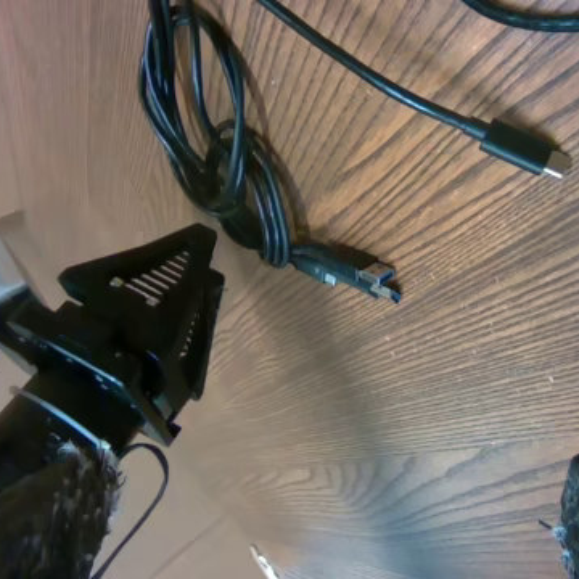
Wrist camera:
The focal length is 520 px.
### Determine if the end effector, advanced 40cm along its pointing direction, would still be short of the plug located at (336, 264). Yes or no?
no

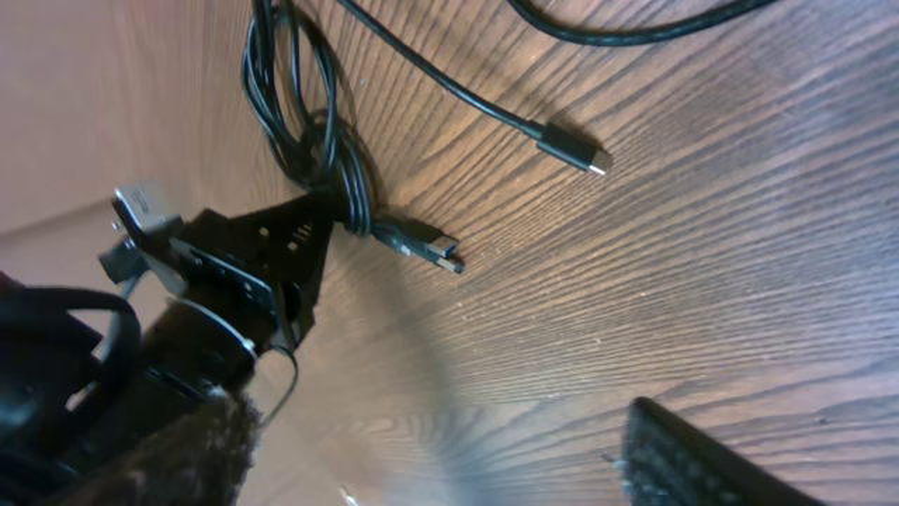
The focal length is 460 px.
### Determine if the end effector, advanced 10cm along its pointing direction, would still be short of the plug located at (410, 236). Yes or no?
yes

